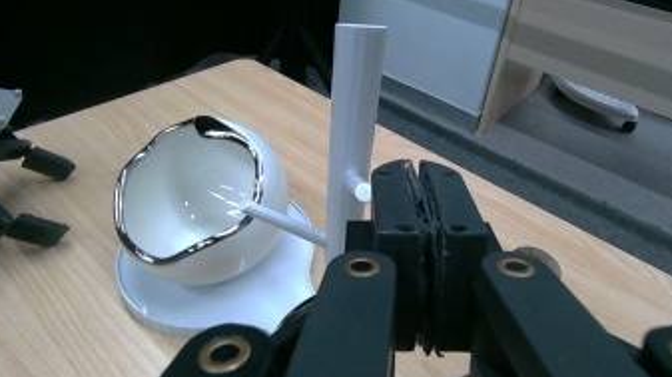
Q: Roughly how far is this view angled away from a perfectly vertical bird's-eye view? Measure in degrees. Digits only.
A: 49
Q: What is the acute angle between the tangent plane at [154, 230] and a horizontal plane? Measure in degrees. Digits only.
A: 62
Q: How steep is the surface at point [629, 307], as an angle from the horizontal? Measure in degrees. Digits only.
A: 0
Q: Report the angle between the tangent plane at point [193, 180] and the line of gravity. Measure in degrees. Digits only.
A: 29
